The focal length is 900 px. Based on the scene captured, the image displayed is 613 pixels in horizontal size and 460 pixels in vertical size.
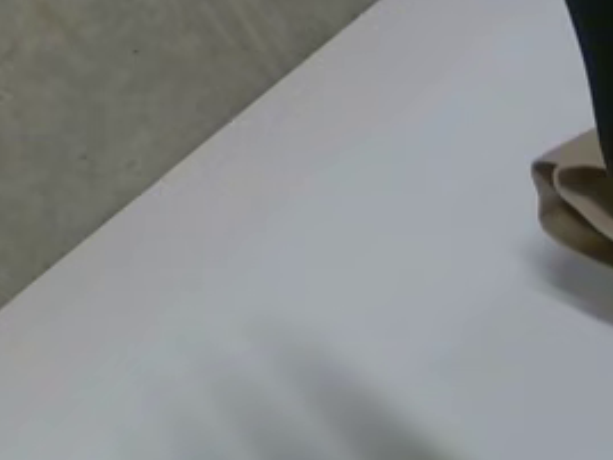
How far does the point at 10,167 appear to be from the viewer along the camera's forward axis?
61.4 centimetres

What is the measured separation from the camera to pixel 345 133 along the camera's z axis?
0.567 meters

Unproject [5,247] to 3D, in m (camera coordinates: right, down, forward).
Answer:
(-0.218, 0.013, 0.628)

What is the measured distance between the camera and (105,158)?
2.106 ft

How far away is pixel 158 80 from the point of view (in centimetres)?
64.4

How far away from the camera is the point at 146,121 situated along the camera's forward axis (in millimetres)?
648

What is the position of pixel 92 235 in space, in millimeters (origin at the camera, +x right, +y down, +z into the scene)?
(-159, 4, 650)

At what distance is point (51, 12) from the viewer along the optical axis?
1.964 ft

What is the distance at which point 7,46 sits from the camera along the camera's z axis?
592mm

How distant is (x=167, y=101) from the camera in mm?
651

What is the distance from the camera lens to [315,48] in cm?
68.9

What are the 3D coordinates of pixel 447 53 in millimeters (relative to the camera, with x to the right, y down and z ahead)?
(86, -111, 570)
